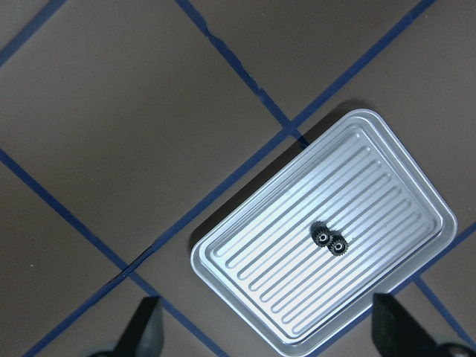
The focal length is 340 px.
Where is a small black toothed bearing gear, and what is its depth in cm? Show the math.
Position in the image: (320, 232)
Edges: (320, 222), (320, 246)
Span in pixels = 246 − 222 = 24 px
Physical span ≈ 2.7 cm
Depth = focal length × physical span / span in pixels = 340 × 2.7 / 24 = 38.3 cm
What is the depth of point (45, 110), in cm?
34.8
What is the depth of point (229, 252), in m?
0.39
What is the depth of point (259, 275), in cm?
40.2
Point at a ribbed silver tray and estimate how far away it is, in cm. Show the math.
Position in the image: (355, 181)
Edges: (239, 314), (415, 163)
Span in pixels = √((415 − 239)² + (314 − 163)²) = 232 px
Physical span ≈ 26.5 cm
Depth = focal length × physical span / span in pixels = 340 × 26.5 / 232 = 38.8 cm
